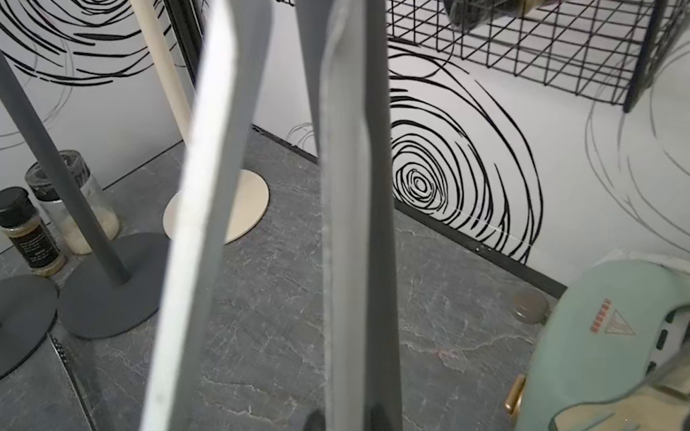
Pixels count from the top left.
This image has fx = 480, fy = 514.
1. How far off is the spot at pixel x=501, y=421 from the spot at pixel x=493, y=278 in inches? Tell me briefly.
roughly 5.4 inches
2. How far off is the spot at pixel x=420, y=302 from the spot at pixel x=430, y=395 in inches? Tell me briefly.
roughly 3.5 inches
3. How far off is the spot at pixel x=612, y=120 from the spot at pixel x=214, y=424 in inches? Tell me briefly.
roughly 16.4 inches
4. For this image, determine the depth of the spot at pixel x=430, y=395. (Unit: inches) Tell me briefly.
It's roughly 16.9 inches from the lens.
5. Farther one, the spot at pixel x=420, y=302 or the spot at pixel x=501, y=421? Tell me briefly.
The spot at pixel x=420, y=302 is deeper.
6. checking depth order, the spot at pixel x=493, y=278 or the spot at pixel x=612, y=120 nearer the camera? Tell me briefly.
The spot at pixel x=612, y=120, it seems.
7. Could you estimate how far the spot at pixel x=214, y=424 is from the camera in inches? Tell me briefly.
Close to 17.2 inches.
8. Tell me how far into the scene the spot at pixel x=472, y=308 sits, measured from the camera. (Unit: inches) Tell me briefly.
I'd say 18.9 inches.
